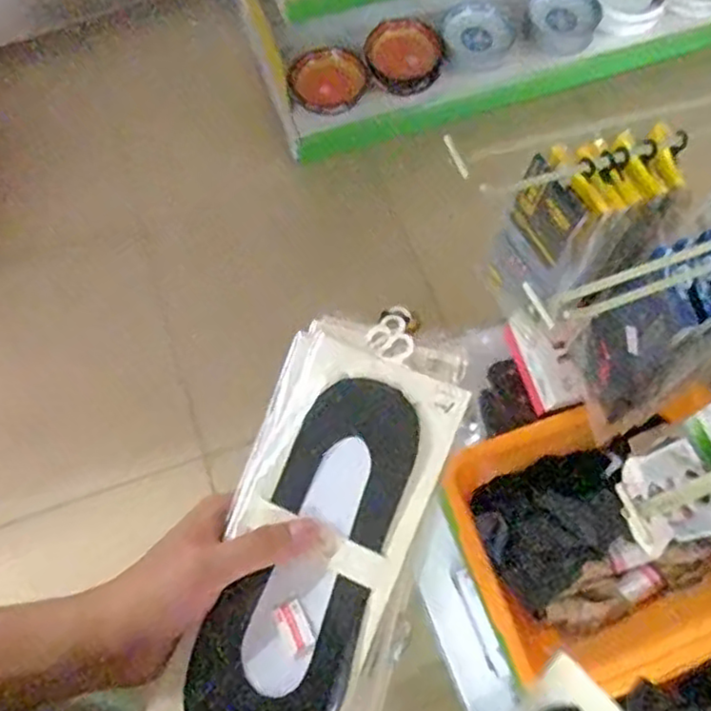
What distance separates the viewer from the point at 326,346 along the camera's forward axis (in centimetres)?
39.6

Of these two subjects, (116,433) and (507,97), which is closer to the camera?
(507,97)

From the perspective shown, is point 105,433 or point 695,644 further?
point 105,433

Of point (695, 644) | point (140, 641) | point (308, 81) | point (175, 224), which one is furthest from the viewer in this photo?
point (175, 224)

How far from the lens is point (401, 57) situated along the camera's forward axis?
1637 millimetres

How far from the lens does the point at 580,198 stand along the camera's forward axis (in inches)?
20.71

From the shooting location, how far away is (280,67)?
155.6 cm

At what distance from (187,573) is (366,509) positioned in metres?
0.097

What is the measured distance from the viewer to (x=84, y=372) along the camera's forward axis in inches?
73.17

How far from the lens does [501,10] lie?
1.632m

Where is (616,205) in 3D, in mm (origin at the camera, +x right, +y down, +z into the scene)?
(206, -119, 533)

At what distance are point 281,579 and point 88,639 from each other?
98 mm

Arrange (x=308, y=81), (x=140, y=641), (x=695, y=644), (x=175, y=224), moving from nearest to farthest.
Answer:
(x=140, y=641)
(x=695, y=644)
(x=308, y=81)
(x=175, y=224)

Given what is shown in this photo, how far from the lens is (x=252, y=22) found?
1601 millimetres

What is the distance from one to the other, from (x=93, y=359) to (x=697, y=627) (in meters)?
1.559

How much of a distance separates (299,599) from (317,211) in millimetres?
1490

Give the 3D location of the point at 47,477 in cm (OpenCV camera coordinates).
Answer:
(-82.6, 32.7, 189.8)

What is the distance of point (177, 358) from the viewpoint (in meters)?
1.878

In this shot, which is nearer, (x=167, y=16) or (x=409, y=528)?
(x=409, y=528)

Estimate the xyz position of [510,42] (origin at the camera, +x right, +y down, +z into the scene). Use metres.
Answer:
(0.381, -0.769, 1.664)

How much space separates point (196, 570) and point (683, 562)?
2.350 feet

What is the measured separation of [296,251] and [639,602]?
3.997ft

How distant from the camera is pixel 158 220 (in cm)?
175.5
